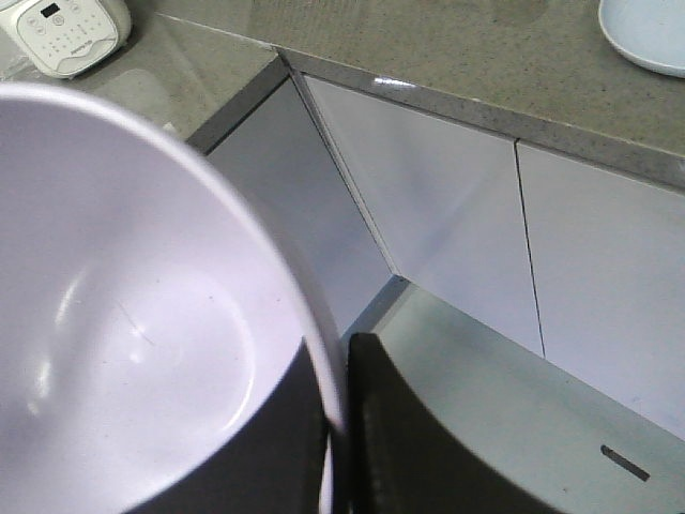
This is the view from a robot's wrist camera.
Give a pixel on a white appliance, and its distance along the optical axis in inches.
(64, 32), 37.5 inches
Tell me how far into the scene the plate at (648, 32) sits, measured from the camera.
about 21.5 inches
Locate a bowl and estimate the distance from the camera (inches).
(130, 322), 6.3 inches
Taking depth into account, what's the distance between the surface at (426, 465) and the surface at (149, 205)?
about 4.1 inches
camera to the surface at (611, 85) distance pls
about 21.0 inches
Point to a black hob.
I'd need a view that shows the black hob, and this one doesn't.
